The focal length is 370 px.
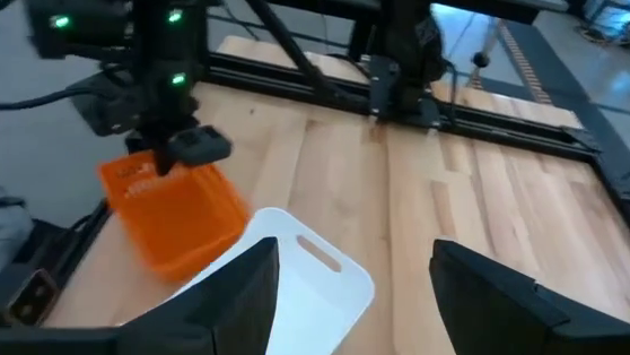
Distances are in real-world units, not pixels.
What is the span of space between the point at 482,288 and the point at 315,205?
0.413 meters

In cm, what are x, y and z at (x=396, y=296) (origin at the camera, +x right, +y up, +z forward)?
(9.3, -13.5, 41.0)

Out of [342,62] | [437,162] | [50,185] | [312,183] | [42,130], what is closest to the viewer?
[312,183]

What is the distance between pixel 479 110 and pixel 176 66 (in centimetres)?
56.7

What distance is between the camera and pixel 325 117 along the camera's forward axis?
2.071ft

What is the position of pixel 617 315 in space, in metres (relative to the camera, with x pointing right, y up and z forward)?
(0.379, -0.173, 0.439)

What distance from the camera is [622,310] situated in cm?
44.6

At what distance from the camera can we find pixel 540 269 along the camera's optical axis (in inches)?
18.54

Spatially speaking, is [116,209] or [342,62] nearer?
[116,209]

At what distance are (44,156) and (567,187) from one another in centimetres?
178.0

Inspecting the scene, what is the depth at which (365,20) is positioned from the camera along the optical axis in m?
0.938

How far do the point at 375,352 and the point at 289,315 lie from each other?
0.094 metres

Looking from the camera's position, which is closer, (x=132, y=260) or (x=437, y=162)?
(x=132, y=260)

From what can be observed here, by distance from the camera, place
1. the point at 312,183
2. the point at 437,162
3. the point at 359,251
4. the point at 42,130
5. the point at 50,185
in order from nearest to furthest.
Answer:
the point at 359,251
the point at 312,183
the point at 437,162
the point at 50,185
the point at 42,130

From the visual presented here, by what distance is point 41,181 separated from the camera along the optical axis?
1424 mm

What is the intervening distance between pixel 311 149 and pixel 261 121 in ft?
0.321

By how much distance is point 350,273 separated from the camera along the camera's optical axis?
34.4 cm

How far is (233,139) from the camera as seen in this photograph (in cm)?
55.3

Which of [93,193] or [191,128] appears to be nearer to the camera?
[191,128]

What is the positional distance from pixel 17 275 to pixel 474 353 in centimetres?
37.0

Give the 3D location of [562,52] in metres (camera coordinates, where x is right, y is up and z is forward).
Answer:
(2.331, 1.172, 3.382)

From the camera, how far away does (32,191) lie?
1386 millimetres

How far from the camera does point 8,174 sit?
1.422 metres
